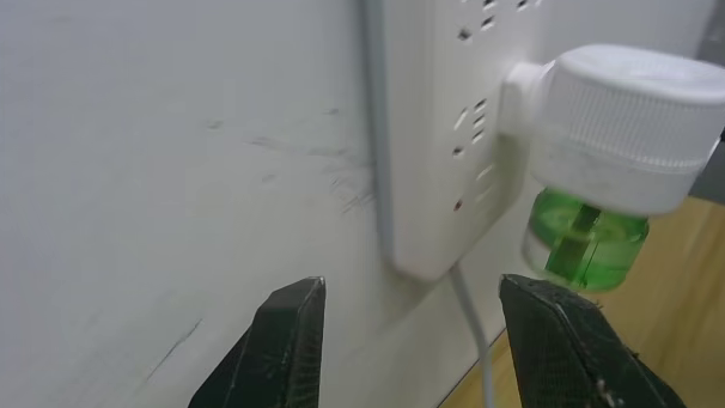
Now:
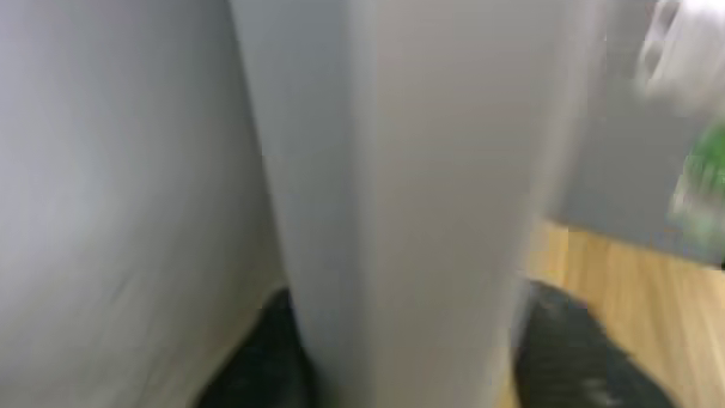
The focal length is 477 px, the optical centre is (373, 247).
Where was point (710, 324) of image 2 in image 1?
out of view
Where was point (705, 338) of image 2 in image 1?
out of view
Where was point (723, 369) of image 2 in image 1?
out of view
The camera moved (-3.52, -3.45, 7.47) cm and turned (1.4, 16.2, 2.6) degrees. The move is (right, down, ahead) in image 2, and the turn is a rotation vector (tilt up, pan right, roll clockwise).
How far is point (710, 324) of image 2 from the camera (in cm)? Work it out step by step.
Match in image 1: out of view, so can't triangulate
Depth ≈ 48.5 cm
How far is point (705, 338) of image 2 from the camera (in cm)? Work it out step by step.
Match in image 1: out of view, so can't triangulate
Depth ≈ 46.7 cm
